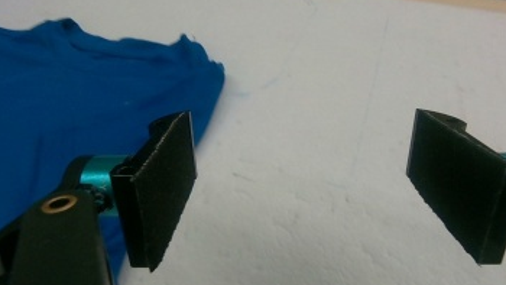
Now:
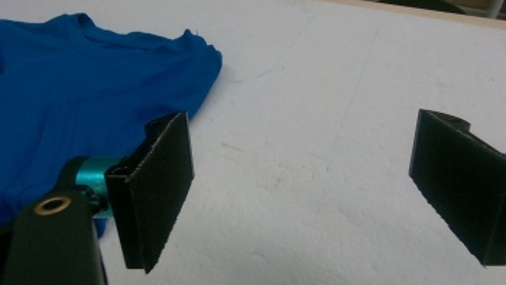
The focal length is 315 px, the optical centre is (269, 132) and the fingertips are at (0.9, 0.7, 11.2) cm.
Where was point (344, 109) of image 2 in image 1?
[359, 124]
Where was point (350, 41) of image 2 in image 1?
[358, 37]
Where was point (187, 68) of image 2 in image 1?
[187, 83]
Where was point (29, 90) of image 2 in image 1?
[18, 115]
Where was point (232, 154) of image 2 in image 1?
[244, 185]
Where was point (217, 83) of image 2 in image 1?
[221, 99]
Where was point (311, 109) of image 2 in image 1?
[324, 125]
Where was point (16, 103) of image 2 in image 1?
[6, 132]
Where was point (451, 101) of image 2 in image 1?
[472, 109]
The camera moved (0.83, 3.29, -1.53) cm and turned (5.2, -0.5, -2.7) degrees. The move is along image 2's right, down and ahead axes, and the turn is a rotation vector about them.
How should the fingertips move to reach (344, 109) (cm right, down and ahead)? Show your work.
In image 1: (359, 124)
Lens distortion: small
Without the rotation = (359, 124) rotated by (-5.2, 0.5, 2.7) degrees = (362, 157)
Disparity in y = 157 - 109 = 48 px
Pixels from centre = 157 - 132 = 25 px
Depth = (focal length * move down - pixels from centre * move ahead) / disparity = (315 * 3.29 - 25 * (-1.53)) / 48 = (1036.35 - (-38.25)) / 48 = 1074.6 / 48 = 22.4 cm
Right of the camera = (x - centre x) * depth / focal length = (344 - 269) * 22.4 / 315 = 5.3 cm
Down from the camera = (y - centre y) * depth / focal length = (109 - 132) * 22.4 / 315 = -1.6 cm
Offset = (right, down, depth) - fingertips = (5.3, -1.6, 22.4) - (0.9, 0.7, 11.2) = (4.4, -2.3, 11.2) cm
Would closing now pinch that exact spot? no
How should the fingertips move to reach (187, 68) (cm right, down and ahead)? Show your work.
In image 1: (187, 83)
Lens distortion: small
Without the rotation = (187, 83) rotated by (-5.2, 0.5, 2.7) degrees = (192, 108)
Disparity in y = 108 - 68 = 40 px
Pixels from centre = 108 - 132 = -24 px
Depth = (focal length * move down - pixels from centre * move ahead) / disparity = (315 * 3.29 - (-24) * (-1.53)) / 40 = (1036.35 - 36.72) / 40 = 999.63 / 40 = 25.0 cm
Right of the camera = (x - centre x) * depth / focal length = (187 - 269) * 25.0 / 315 = -6.5 cm
Down from the camera = (y - centre y) * depth / focal length = (68 - 132) * 25.0 / 315 = -5.1 cm
Offset = (right, down, depth) - fingertips = (-6.5, -5.1, 25.0) - (0.9, 0.7, 11.2) = (-7.4, -5.8, 13.8) cm
Would closing now pinch that exact spot? no
